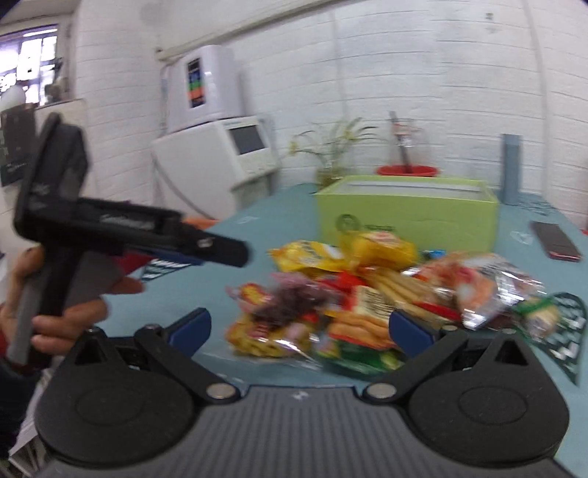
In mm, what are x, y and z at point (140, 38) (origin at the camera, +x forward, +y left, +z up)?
(840, 750, 961)

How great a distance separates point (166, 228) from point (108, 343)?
0.09 meters

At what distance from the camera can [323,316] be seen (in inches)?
9.80

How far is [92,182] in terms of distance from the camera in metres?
0.84

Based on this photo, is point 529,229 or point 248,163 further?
point 248,163

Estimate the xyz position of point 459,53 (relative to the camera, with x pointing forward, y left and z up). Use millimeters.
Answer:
(578, -482, 580)

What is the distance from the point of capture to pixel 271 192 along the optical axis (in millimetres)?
1073

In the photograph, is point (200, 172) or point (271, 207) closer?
point (271, 207)

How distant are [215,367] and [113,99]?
1171 mm

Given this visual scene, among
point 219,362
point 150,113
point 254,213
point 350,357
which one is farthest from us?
point 150,113

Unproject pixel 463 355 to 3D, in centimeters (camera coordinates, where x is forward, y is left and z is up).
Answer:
(7.4, -5.4, -3.7)

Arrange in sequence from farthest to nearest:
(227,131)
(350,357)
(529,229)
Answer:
1. (227,131)
2. (529,229)
3. (350,357)

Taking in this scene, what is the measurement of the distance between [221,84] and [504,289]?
94.6 centimetres

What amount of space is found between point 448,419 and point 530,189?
0.93m

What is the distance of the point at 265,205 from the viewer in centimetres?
77.2

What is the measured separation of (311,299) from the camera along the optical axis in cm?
25.2

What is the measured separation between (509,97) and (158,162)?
1306 millimetres

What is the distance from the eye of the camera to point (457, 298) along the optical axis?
7.95 inches

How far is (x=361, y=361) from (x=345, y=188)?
390mm

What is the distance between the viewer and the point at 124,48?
792mm

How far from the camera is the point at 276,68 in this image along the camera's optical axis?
851 millimetres

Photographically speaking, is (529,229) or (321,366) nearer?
(321,366)

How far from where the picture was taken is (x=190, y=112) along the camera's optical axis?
2.756 feet
